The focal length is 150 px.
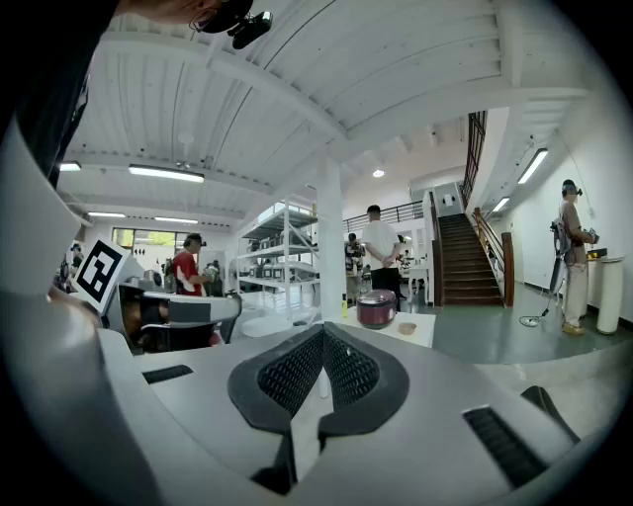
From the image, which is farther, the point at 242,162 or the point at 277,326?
the point at 242,162

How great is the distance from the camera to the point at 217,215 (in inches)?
146.23

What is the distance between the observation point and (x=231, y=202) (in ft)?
11.324

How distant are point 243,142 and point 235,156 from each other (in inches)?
14.17

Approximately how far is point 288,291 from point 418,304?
2.770m

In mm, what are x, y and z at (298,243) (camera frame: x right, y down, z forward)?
(-310, -101, 1773)

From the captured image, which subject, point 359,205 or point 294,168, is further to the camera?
point 359,205

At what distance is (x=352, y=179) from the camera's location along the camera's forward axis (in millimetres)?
8137

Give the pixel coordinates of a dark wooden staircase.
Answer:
(465, 259)

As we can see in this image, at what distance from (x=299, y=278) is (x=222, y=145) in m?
2.139

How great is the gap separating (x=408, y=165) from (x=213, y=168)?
8.140 meters

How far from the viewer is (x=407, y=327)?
82.2 cm

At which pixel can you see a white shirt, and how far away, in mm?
(379,242), 1745 mm

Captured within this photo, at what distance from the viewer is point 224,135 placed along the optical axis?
4.707 feet

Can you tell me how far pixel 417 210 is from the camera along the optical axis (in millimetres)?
6380

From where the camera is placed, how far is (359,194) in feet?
27.227

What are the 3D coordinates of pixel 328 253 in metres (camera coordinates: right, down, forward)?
(0.057, 0.018, 1.722)

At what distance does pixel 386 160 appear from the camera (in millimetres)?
6873
